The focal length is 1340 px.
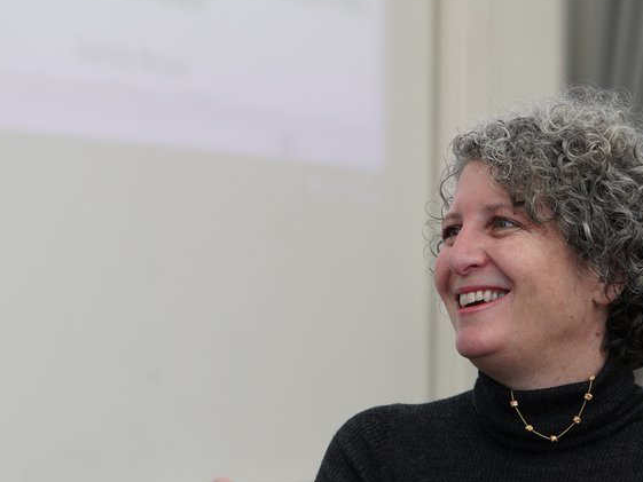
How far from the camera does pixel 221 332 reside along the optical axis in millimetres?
3620

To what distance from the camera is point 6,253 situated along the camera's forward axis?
307 centimetres

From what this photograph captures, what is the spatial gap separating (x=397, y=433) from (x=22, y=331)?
148 cm

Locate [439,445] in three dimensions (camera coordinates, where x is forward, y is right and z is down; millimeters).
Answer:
(1833, 161, 280)

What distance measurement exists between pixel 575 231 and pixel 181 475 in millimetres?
1935

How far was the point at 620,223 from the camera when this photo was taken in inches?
71.7

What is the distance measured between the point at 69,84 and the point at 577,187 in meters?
1.70

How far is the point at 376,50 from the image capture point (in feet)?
13.7

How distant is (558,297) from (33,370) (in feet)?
5.50

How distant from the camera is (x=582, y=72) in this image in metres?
4.74

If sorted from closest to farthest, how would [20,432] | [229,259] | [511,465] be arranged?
[511,465] < [20,432] < [229,259]

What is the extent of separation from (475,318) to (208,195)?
188cm

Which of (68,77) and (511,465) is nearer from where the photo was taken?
(511,465)

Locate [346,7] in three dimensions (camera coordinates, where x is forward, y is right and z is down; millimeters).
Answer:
(4064, 73, -697)

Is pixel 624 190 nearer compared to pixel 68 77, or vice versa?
pixel 624 190

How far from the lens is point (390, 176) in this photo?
13.9 feet

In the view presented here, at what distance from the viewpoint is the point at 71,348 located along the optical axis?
322 cm

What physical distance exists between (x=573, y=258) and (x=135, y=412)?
1.80m

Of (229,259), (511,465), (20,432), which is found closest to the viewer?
(511,465)

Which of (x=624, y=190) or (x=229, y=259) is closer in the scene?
(x=624, y=190)

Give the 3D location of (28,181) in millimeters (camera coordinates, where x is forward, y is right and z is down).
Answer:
(3115, -688, -141)

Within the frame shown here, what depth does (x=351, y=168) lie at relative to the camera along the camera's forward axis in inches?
160

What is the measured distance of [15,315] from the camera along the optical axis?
10.1 ft
